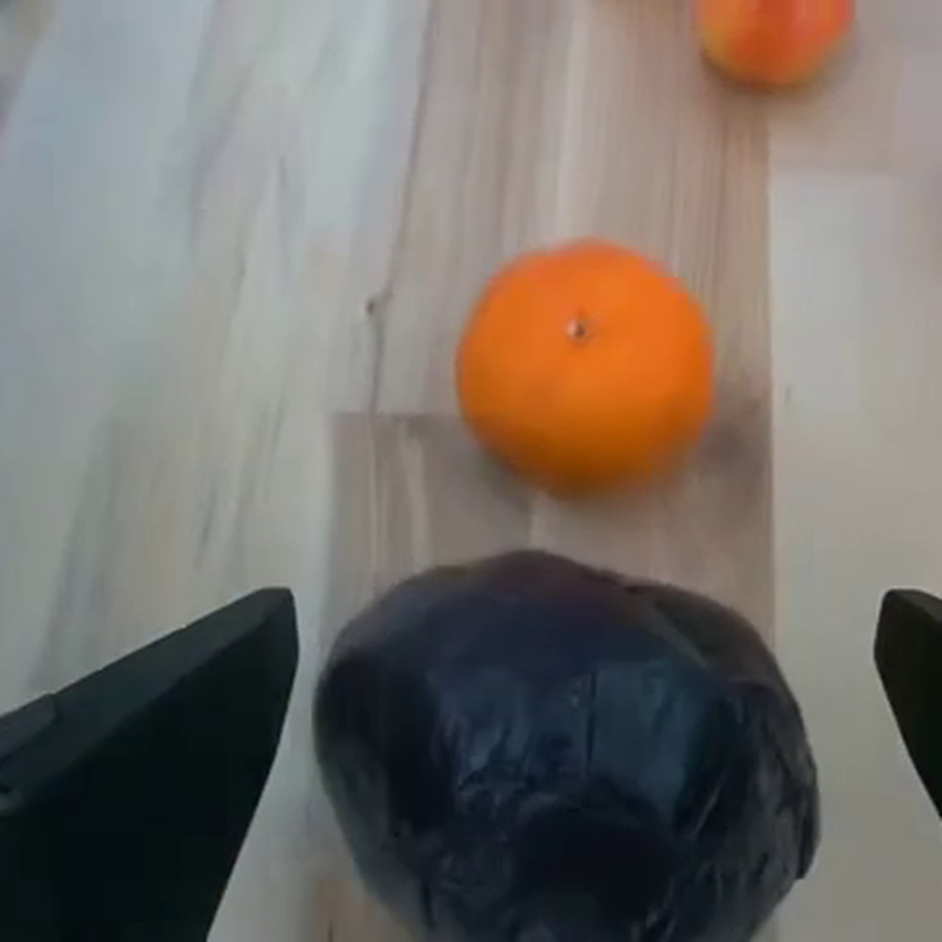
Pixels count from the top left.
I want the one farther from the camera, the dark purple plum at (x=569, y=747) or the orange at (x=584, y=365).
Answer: The orange
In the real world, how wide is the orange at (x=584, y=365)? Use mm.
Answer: Approximately 43 mm
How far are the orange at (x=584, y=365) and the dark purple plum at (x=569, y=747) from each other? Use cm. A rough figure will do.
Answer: Approximately 6 cm
